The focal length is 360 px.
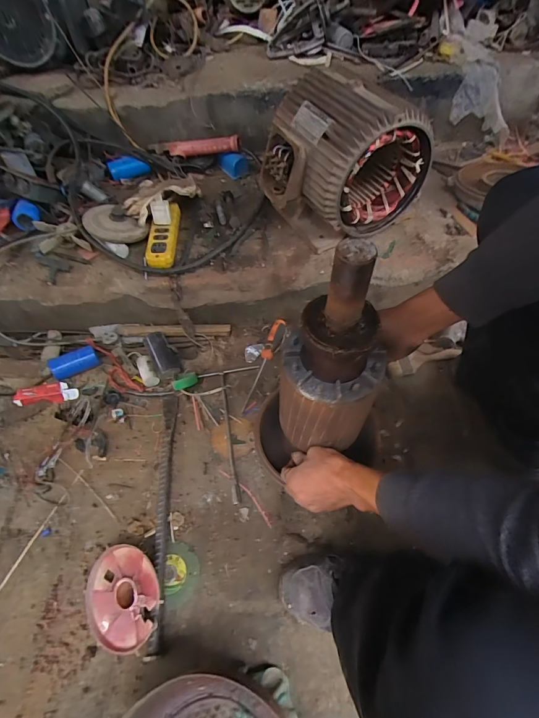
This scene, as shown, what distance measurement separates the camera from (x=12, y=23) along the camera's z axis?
1093 mm

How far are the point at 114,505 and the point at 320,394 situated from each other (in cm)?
49.9

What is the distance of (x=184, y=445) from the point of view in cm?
75.0

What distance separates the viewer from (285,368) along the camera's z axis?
1.510 ft

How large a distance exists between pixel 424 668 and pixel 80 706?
603mm

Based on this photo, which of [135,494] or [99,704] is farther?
[135,494]

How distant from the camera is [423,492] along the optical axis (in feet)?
1.15

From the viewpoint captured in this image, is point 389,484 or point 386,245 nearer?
point 389,484

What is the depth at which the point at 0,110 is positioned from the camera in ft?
3.26

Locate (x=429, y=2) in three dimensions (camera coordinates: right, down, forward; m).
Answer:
(0.445, -0.995, 1.007)

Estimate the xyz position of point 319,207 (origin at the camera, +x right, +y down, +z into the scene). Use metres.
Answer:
(0.105, -0.315, 0.754)

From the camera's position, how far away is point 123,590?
0.58m

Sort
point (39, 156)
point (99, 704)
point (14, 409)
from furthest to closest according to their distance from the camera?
point (39, 156) > point (14, 409) > point (99, 704)

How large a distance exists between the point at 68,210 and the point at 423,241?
851 mm

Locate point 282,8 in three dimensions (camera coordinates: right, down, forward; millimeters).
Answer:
(41, -1139, 1174)

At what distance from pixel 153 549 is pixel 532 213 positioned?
71.9 cm

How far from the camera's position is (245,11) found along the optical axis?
1.29 metres

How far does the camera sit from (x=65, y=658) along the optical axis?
1.821ft

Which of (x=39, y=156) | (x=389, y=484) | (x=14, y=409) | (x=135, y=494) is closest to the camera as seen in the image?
(x=389, y=484)

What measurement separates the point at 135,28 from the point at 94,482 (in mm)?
1396

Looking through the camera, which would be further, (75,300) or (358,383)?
(75,300)

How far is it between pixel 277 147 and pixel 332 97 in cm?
13.6

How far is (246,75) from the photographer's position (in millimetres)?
1028
